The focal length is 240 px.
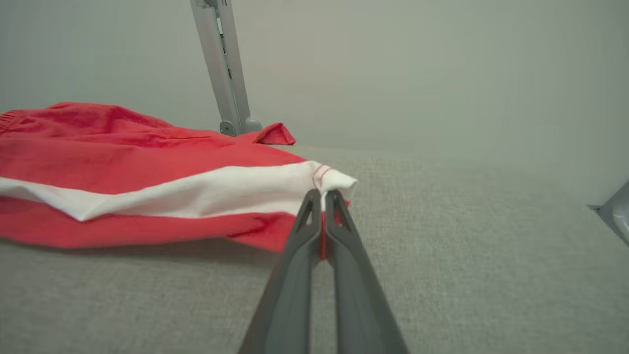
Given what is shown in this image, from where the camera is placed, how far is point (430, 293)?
14.9 centimetres

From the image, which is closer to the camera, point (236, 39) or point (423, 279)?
point (423, 279)

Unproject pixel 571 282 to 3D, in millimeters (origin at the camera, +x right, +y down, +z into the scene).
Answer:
(178, 73, 160)

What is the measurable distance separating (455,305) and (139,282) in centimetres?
19.2

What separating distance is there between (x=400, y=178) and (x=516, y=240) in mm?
103

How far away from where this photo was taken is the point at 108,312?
13.1cm

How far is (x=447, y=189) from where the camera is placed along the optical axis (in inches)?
9.15

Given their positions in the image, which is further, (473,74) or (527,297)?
(473,74)

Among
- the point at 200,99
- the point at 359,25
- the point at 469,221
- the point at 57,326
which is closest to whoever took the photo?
the point at 57,326

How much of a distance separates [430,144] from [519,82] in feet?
0.63

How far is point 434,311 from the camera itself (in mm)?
141

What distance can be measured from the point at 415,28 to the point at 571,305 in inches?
17.25

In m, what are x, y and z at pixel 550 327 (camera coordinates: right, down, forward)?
(0.139, 0.088, 0.136)

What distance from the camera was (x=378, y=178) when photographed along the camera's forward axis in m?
0.24

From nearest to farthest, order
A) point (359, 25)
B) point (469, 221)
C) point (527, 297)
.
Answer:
1. point (527, 297)
2. point (469, 221)
3. point (359, 25)

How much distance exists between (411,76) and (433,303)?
17.28 inches

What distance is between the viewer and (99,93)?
55.9 centimetres

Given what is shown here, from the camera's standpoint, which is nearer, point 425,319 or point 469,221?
point 425,319

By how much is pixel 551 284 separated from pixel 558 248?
0.140 ft

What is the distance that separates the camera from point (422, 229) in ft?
0.62

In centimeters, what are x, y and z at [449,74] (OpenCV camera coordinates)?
(25.7, -19.5, 45.7)

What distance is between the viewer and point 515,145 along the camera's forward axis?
52.6 cm

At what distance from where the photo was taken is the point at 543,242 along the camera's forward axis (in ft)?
0.61
